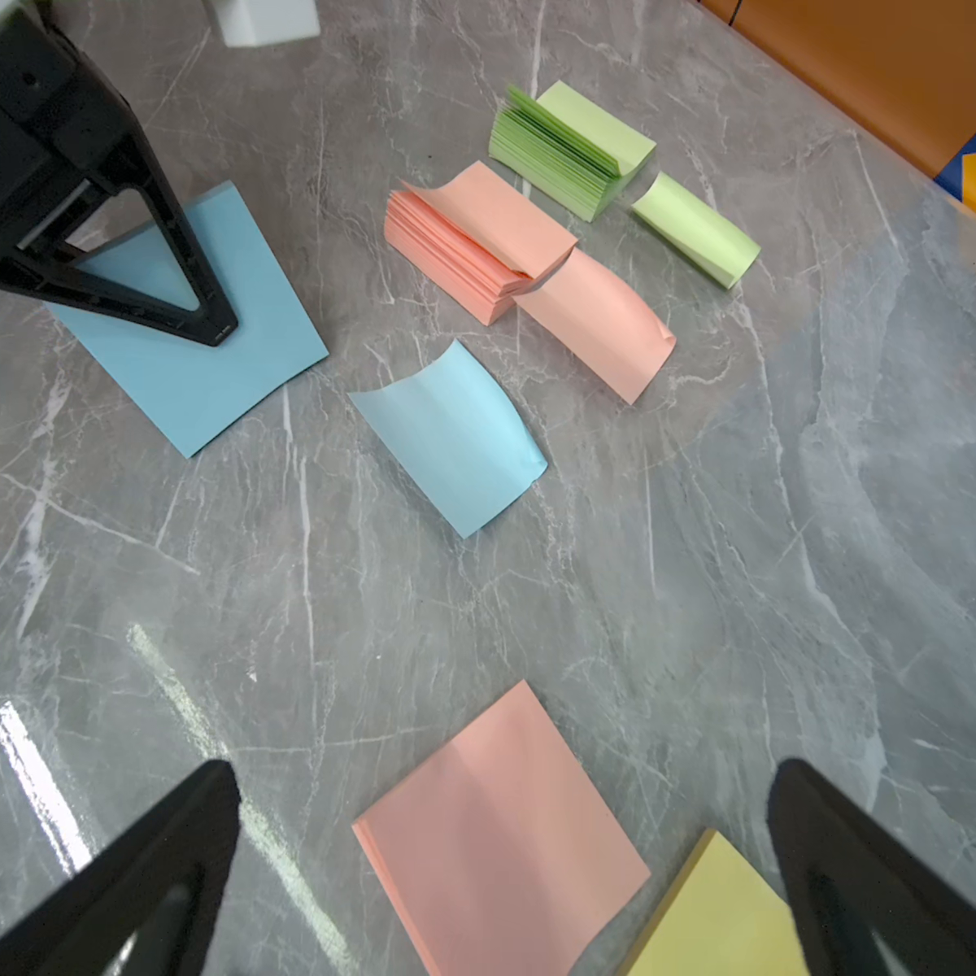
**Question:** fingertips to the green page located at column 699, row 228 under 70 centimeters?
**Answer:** yep

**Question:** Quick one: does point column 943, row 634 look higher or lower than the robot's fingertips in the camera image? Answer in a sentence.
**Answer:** In the camera image, point column 943, row 634 appears higher than the robot's fingertips.

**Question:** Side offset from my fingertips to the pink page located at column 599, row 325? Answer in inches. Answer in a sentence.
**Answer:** Compared with the fingertips, the pink page located at column 599, row 325 sits off to the side by 1.9 inches to the right.

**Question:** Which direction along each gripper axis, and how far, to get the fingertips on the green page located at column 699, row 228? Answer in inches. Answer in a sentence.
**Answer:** The fingertips will meet the green page located at column 699, row 228 after a gripper-frame move of 4.3 inches to the right, 2.6 inches up and 10.9 inches forward.

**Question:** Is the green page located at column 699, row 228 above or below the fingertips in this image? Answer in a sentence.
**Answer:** The green page located at column 699, row 228 appears above the fingertips in the image.

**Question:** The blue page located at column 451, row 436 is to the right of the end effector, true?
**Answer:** nope

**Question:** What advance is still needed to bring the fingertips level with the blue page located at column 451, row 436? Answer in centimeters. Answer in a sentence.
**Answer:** In the pointing direction, the distance still to close between the jaws and the blue page located at column 451, row 436 is 17.3 centimeters.

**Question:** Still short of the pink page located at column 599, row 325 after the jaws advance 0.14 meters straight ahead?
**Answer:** yep

